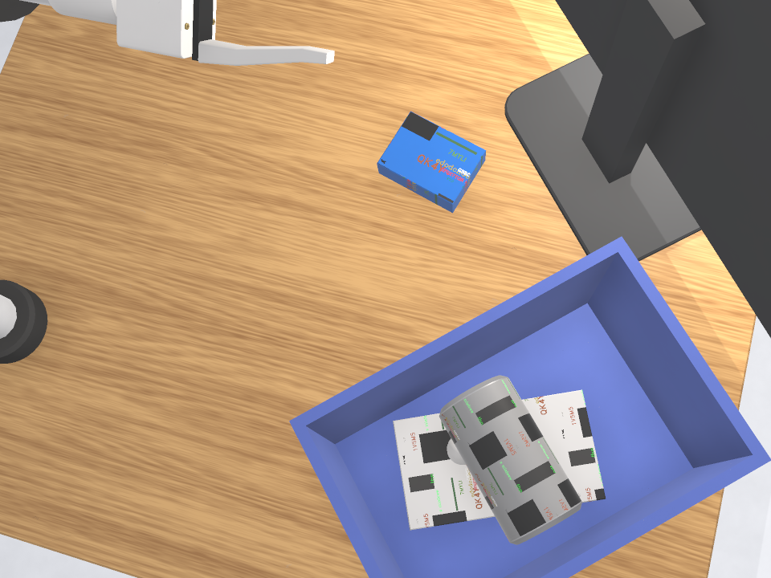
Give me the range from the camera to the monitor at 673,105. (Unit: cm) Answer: 71.6
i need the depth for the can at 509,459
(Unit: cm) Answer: 67.0
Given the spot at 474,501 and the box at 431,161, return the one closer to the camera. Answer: spot at 474,501
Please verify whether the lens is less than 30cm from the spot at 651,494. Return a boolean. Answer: False
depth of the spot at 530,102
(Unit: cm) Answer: 89.7
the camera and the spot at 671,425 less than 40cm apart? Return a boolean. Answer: False
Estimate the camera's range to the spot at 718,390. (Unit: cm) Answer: 65.0
